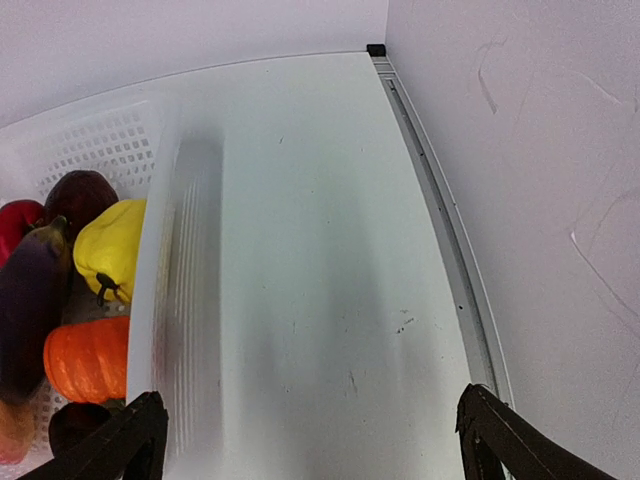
Question: How far does pixel [405, 67] lie from the point of view of this shot? No need to be exact.
Answer: 417 millimetres

Question: How far does pixel [93, 245] lie from the point of view of this shot? No need to be exact.
Answer: 220 millimetres

Question: How far does pixel [382, 27] lie from the point of view of this shot? No need to be exact.
Answer: 466 millimetres

Question: How far does pixel [119, 139] lie from the point of view of this shot? No need to be exact.
Answer: 283 millimetres

Question: How far does pixel [400, 441] lie from the point of view of this shot? No need to be exact.
Answer: 213 millimetres

Question: How far does pixel [134, 188] lie from the point of view of this shot? No need to be exact.
Answer: 323 millimetres

Question: What distance is pixel [458, 136] from the camera at? No need to be exact.
Answer: 306 millimetres

